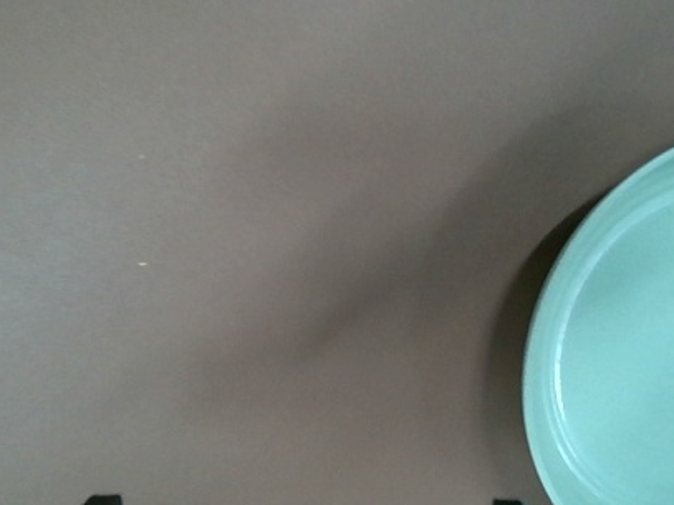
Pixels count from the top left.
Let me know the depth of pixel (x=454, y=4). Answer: Approx. 24.9 centimetres
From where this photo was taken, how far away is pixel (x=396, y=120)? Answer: Approx. 25.1 centimetres
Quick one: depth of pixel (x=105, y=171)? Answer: Approx. 23.9 centimetres
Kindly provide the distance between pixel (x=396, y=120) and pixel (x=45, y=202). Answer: Approx. 13.5 centimetres
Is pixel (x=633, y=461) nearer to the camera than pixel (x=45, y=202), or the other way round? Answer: Pixel (x=45, y=202)
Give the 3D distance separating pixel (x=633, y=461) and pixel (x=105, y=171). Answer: Approx. 25.1 centimetres
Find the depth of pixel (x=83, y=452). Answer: Approx. 25.0 centimetres
